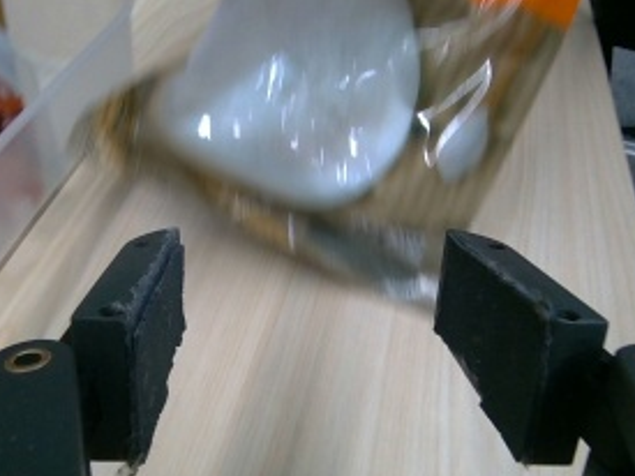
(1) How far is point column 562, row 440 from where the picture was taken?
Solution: Approximately 79 millimetres.
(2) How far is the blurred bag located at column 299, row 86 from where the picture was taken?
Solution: Approximately 187 millimetres.
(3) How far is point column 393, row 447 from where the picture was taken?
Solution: Approximately 165 millimetres.
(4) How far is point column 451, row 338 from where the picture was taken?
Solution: Approximately 102 millimetres.
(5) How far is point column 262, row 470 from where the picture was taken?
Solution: Approximately 154 millimetres.
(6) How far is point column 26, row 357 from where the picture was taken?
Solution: Approximately 63 millimetres.
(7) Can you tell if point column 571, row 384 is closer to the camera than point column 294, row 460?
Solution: yep
